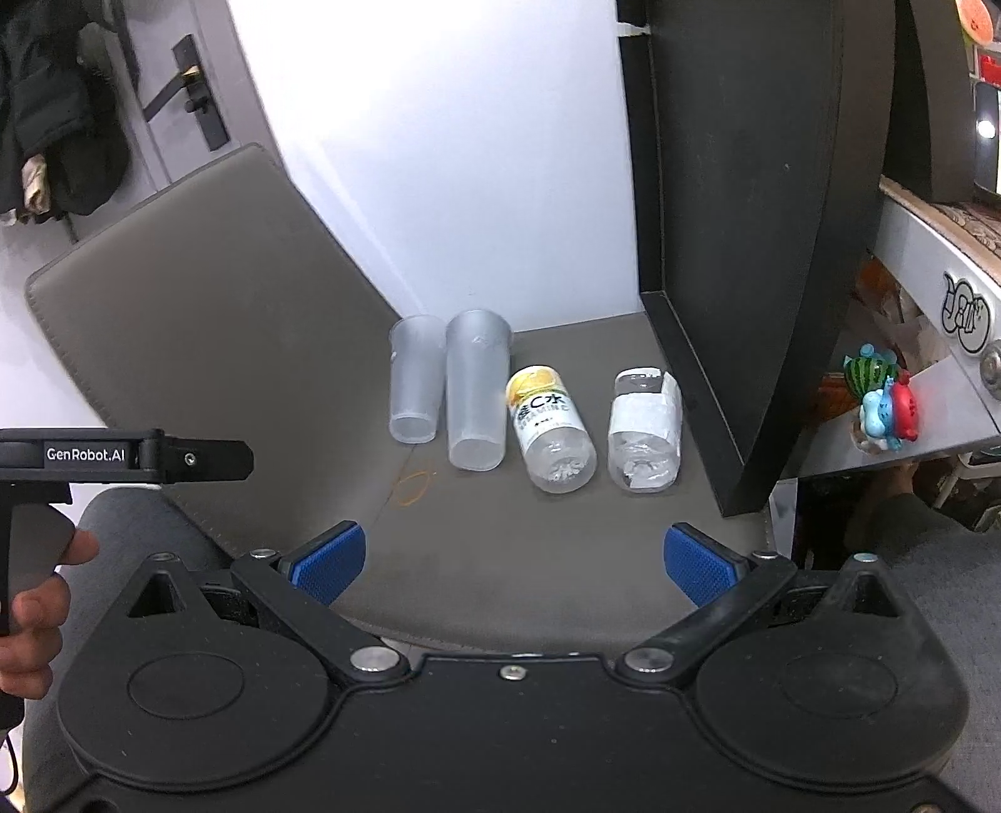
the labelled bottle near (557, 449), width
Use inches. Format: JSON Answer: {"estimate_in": 2.1}
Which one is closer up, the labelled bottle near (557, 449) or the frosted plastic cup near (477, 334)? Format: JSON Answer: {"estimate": "labelled bottle"}
